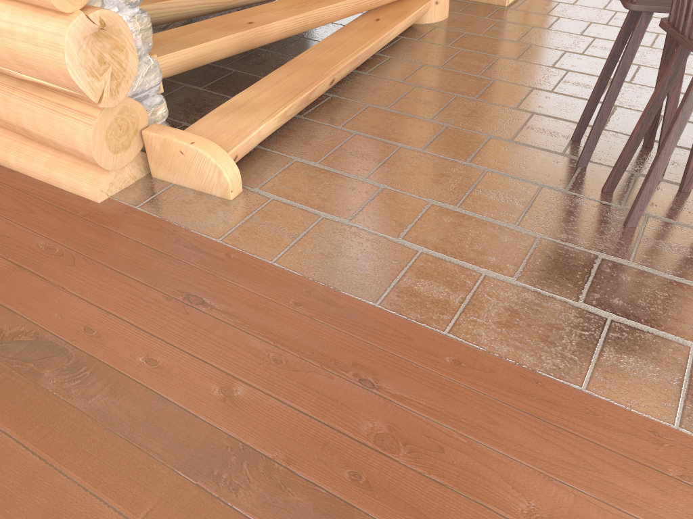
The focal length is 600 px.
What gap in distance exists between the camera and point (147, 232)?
2776 millimetres

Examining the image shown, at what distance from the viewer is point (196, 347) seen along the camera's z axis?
2.22 meters

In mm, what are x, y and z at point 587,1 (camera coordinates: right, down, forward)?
(2274, -2446, 5672)

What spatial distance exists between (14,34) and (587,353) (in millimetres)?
2686

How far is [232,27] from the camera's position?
3.64 m

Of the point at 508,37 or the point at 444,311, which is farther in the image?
the point at 508,37

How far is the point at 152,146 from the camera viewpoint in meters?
3.02

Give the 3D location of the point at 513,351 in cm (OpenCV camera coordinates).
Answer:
(62, 34, 221)

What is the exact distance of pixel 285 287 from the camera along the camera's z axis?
8.15 feet

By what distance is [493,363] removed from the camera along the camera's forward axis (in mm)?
2172

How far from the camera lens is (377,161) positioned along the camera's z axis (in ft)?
10.8

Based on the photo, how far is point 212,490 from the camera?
5.83 feet

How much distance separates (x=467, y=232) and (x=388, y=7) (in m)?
2.81

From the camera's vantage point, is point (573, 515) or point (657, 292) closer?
point (573, 515)

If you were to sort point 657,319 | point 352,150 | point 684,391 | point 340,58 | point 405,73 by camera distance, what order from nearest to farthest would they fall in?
point 684,391 → point 657,319 → point 352,150 → point 340,58 → point 405,73

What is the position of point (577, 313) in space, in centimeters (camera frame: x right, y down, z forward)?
(91, 21, 238)

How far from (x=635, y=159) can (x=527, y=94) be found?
96 centimetres

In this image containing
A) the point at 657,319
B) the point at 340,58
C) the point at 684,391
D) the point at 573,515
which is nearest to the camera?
the point at 573,515

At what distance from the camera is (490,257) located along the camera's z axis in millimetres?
2645

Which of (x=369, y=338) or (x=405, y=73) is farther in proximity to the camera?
(x=405, y=73)

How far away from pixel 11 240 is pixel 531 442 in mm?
2361

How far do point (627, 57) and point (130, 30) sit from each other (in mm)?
2339

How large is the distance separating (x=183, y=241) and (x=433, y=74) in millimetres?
2389
